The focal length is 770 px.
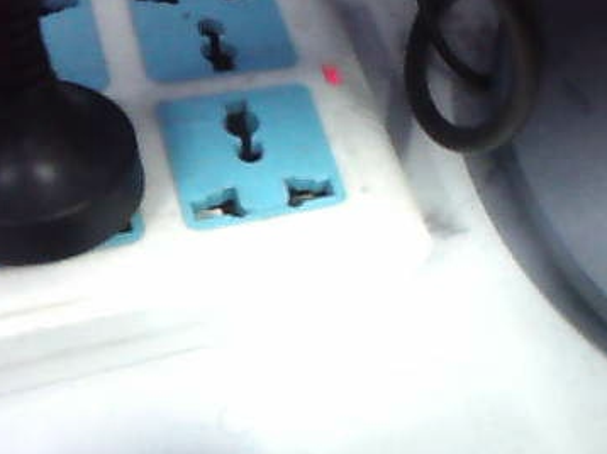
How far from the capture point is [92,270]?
0.507 feet

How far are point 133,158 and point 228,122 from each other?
0.03 m

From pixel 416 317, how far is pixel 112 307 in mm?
73

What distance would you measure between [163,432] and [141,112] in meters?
0.07

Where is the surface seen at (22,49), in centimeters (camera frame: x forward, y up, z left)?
(13.2, 2.8, 4.4)

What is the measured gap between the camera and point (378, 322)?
0.612 ft

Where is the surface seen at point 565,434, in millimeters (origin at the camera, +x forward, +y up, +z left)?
(174, -49, -62)

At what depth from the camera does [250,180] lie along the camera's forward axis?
0.17 metres

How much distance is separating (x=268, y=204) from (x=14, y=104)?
0.169 feet

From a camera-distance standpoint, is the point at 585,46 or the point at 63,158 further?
the point at 585,46

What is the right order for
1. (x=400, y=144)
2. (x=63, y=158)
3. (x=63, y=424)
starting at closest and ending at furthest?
(x=63, y=158) → (x=63, y=424) → (x=400, y=144)

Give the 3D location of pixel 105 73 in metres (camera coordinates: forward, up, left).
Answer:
(0.178, 0.033, 0.043)

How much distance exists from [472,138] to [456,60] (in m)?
0.06

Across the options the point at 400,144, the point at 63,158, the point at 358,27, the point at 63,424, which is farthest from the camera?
the point at 358,27

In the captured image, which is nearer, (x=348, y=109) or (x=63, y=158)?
(x=63, y=158)

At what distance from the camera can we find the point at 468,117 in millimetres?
221

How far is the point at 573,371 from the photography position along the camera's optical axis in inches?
7.19

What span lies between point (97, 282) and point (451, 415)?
0.08 meters

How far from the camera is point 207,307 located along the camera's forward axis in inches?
6.37

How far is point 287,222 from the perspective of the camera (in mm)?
163

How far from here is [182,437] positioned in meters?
0.17

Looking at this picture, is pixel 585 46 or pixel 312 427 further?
pixel 585 46

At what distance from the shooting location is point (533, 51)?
0.434ft
